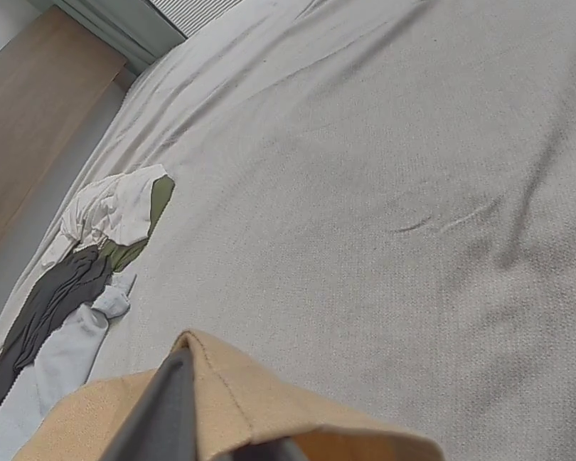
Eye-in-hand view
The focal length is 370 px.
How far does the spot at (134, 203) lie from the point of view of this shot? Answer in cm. 57.1
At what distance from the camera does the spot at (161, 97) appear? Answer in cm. 92.8
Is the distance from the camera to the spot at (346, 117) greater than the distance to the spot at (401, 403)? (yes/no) Yes.
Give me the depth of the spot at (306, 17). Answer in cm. 60.8
